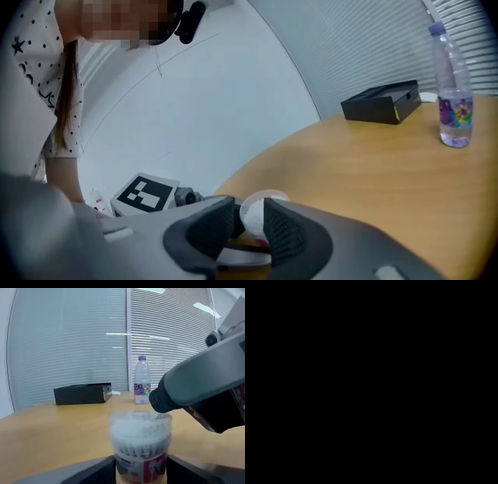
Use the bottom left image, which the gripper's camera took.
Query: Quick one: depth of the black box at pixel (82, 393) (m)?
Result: 0.479 metres
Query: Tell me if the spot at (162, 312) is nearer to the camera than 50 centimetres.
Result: No
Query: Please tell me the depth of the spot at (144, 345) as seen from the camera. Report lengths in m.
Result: 0.888 metres
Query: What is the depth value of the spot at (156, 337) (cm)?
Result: 89.7 centimetres
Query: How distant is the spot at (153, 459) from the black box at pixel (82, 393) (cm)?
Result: 46.3 centimetres
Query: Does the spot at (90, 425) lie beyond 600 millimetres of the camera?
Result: No
